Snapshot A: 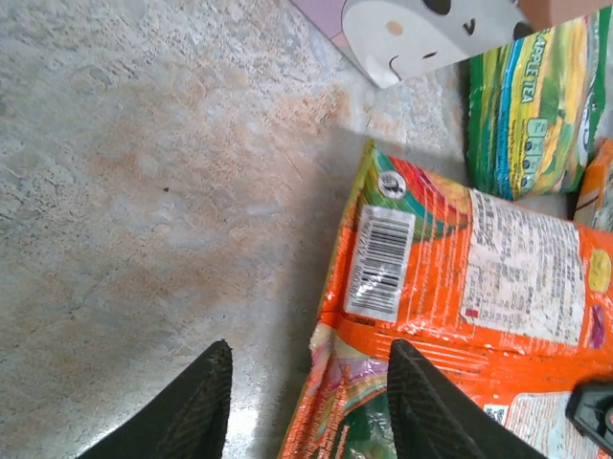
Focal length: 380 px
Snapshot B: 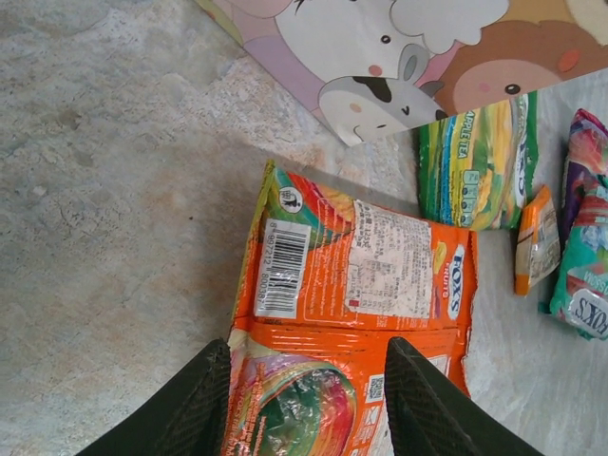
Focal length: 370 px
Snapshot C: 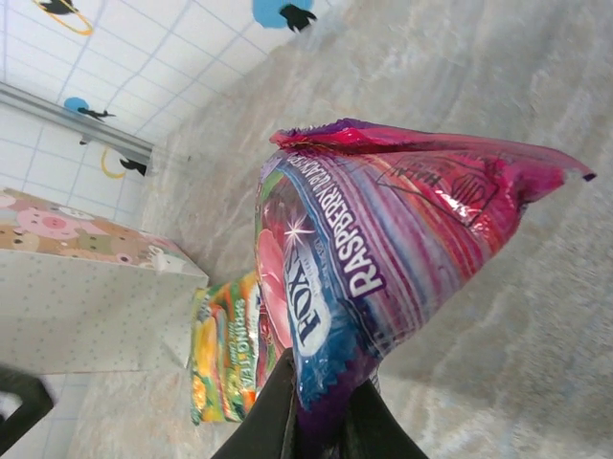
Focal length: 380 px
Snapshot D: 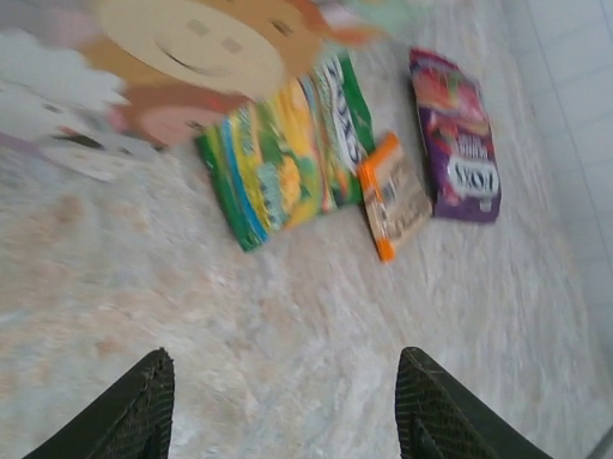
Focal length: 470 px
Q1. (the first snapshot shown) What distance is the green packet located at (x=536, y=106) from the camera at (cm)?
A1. 17.1 centimeters

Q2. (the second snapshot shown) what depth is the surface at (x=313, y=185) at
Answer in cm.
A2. 15.3 centimeters

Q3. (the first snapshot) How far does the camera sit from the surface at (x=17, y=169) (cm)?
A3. 8.5 centimeters

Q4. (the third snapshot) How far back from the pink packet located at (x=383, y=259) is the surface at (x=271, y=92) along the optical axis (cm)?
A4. 39.4 centimeters

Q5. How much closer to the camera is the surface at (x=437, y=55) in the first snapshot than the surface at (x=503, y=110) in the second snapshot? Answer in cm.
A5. 11.8 centimeters

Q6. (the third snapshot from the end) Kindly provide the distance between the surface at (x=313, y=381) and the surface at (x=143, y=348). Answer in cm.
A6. 6.4 centimeters

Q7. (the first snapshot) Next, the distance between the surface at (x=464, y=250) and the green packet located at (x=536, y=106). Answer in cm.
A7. 9.4 centimeters

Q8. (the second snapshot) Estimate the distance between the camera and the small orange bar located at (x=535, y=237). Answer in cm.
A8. 29.6 centimeters

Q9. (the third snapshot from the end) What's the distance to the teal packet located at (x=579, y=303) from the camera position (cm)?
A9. 34.9 centimeters

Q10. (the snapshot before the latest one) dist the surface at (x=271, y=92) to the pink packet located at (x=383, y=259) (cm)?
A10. 43.5 centimeters

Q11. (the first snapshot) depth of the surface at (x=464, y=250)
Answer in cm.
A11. 12.7 centimeters

